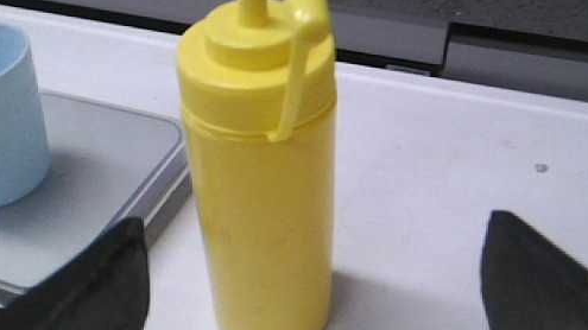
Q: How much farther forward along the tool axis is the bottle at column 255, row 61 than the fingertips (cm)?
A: 10.0
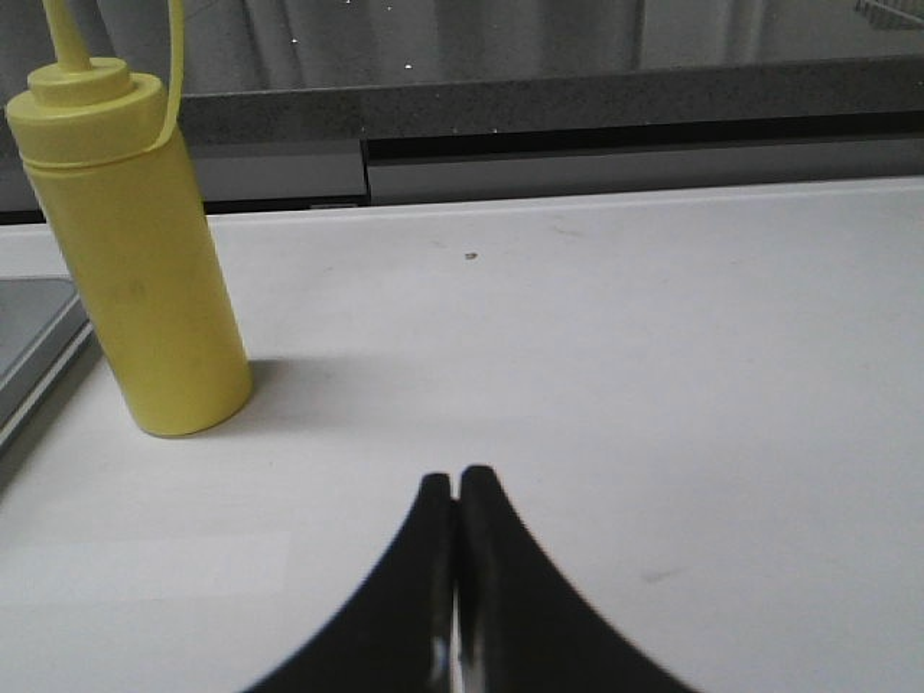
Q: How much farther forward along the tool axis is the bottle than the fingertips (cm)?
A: 17.9
